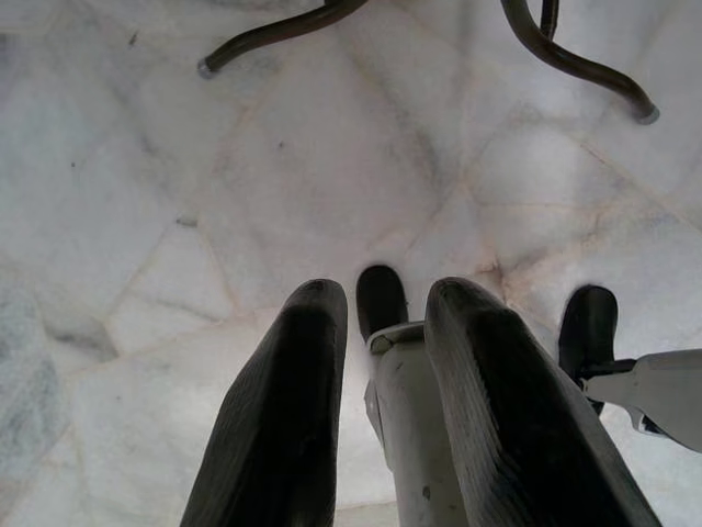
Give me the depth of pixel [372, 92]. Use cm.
63.1 cm or so.

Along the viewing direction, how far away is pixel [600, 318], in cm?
About 61.4 cm.

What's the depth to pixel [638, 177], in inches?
24.8 in or so.

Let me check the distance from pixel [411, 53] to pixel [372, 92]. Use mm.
I'd say 78 mm.

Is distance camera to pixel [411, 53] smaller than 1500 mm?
Yes

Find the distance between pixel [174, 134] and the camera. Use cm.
Roughly 64.0 cm from the viewpoint.

